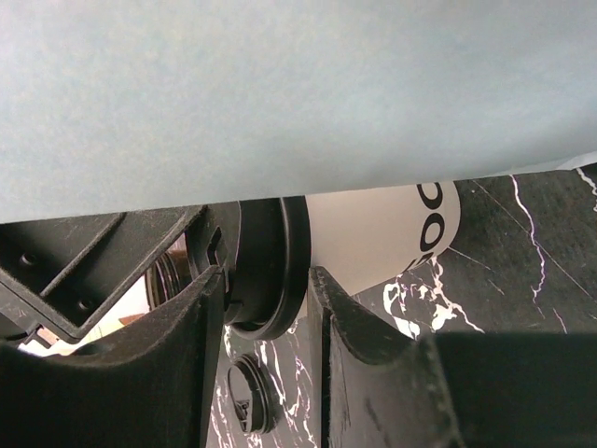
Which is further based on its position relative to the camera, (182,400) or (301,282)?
(301,282)

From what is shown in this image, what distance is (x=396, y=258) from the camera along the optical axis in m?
0.182

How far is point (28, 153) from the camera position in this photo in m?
0.072

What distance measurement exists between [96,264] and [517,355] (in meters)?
0.173

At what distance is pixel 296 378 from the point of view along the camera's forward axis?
376 millimetres

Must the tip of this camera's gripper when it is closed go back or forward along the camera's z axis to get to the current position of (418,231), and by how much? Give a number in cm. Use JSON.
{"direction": "forward", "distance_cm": 4.1}

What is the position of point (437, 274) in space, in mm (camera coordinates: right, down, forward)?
(76, 28, 225)

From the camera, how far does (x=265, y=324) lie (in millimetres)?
157

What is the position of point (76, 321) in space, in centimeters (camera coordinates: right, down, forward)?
(-9.5, 4.2, 16.8)

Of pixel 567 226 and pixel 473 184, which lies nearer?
pixel 567 226

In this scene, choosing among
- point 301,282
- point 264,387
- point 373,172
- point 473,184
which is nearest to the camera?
point 373,172

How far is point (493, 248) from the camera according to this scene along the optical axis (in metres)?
0.195

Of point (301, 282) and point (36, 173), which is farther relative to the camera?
point (301, 282)

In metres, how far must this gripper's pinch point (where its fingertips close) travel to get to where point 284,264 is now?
0.008

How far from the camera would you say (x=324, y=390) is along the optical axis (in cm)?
10.0

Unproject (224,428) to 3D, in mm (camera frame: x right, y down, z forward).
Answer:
(-108, 296, 576)

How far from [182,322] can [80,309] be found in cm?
10.7

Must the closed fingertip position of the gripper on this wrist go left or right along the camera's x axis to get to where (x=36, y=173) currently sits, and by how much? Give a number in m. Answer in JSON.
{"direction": "left", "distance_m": 0.037}

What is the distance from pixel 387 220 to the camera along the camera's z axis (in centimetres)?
17.6

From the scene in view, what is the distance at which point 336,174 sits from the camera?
95 mm

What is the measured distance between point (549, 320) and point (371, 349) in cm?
14.2

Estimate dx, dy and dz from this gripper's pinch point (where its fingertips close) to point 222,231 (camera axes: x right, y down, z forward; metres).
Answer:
(-0.017, -0.016, 0.005)

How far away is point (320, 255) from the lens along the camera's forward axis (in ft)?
0.507

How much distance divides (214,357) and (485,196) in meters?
0.146

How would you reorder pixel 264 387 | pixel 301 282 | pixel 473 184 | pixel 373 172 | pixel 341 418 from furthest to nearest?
pixel 264 387 > pixel 473 184 > pixel 301 282 > pixel 373 172 > pixel 341 418

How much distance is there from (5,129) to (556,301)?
199mm
